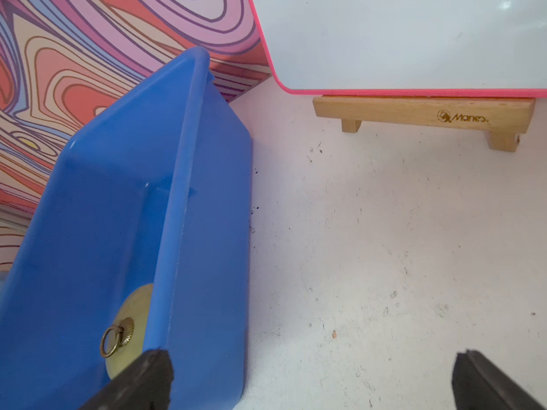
Prompt: To get my fingers lined up with the wooden stand at (x=424, y=113), which way and how far do I move sideways? Reply in plain English.
Response: Probably 8.7 centimetres to the right.

Prompt: My hand camera: how far up or down to the wooden stand at (x=424, y=113) from my aim? Reply in plain English.
Response: About 3.9 centimetres up.

Prompt: From the fingertips, how far forward (along the gripper axis) is the wooden stand at (x=424, y=113)? Reply in plain English.
Response: Around 18.9 centimetres forward.

